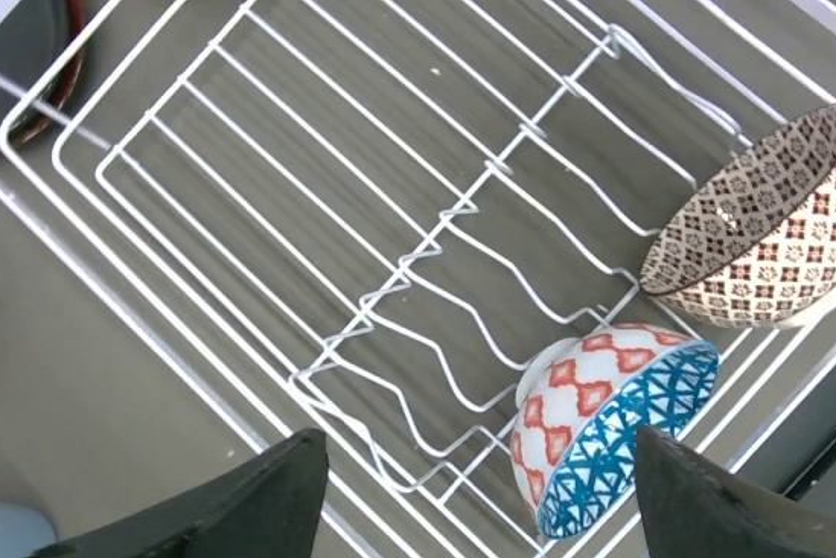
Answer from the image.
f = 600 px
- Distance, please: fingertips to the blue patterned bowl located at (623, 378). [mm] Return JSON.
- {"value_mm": 104}
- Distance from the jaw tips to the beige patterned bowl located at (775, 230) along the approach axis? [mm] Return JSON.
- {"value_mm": 106}
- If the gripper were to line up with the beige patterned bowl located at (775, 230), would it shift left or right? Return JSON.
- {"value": "right"}
